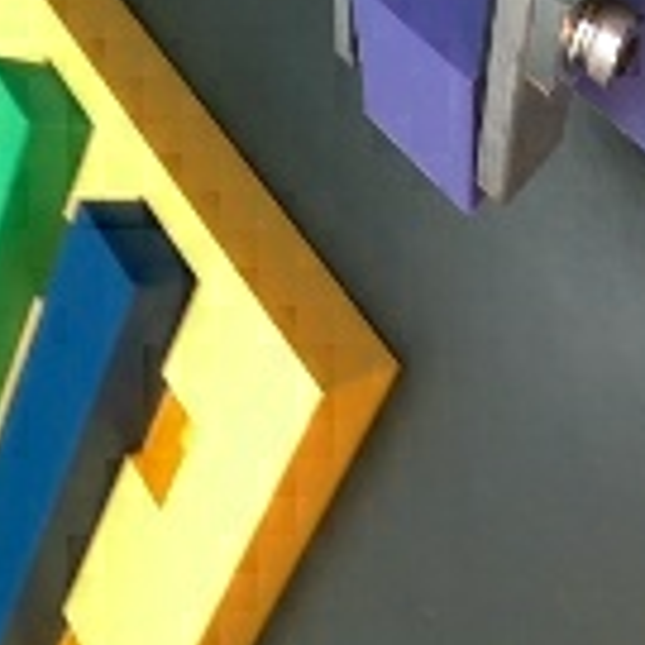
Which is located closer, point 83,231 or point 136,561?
point 83,231

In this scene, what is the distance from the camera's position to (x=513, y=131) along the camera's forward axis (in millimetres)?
129

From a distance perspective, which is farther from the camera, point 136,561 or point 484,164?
point 136,561

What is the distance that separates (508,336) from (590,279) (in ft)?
0.110

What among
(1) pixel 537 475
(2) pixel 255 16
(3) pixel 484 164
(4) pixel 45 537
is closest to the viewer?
(3) pixel 484 164

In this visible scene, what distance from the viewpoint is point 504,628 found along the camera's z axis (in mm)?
275

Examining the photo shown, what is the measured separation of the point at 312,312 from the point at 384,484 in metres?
0.063

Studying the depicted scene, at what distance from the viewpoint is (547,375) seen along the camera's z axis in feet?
0.844

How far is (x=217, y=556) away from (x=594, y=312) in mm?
149

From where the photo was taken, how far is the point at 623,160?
236 millimetres

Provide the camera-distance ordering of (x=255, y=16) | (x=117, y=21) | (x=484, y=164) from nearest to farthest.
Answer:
(x=484, y=164)
(x=255, y=16)
(x=117, y=21)

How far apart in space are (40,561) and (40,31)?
6.44 inches

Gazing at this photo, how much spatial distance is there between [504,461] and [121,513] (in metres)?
0.152

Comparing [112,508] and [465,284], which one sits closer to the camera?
[465,284]

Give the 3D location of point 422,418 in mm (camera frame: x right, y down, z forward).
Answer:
(39, 27, 288)

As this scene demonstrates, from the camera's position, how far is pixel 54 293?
283mm

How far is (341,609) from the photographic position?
0.318m

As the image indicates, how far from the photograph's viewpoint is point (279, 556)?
0.304m

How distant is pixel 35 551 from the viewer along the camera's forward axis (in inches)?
11.97

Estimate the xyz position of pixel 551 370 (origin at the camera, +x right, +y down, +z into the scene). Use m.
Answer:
(0.080, 0.012, 0.256)

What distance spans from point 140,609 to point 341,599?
7.9 cm

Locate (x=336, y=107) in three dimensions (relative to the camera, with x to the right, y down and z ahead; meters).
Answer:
(0.006, -0.066, 0.301)

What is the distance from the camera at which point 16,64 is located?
1.017 ft
